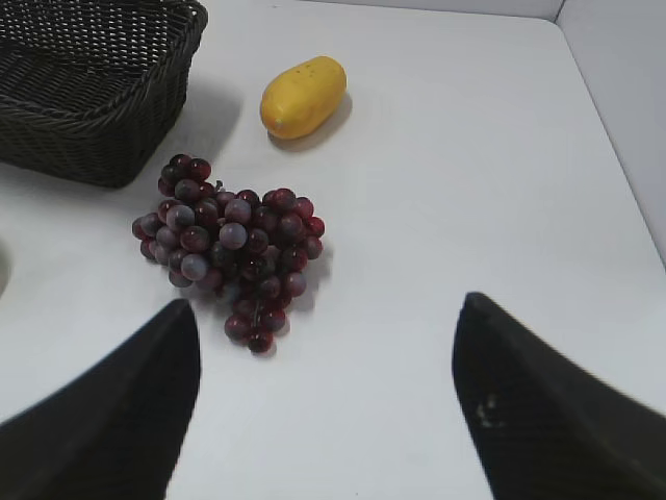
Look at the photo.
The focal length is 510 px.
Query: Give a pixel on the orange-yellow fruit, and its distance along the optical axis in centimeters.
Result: (302, 97), 47 centimetres
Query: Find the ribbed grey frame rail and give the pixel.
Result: The camera can't see the ribbed grey frame rail from here.
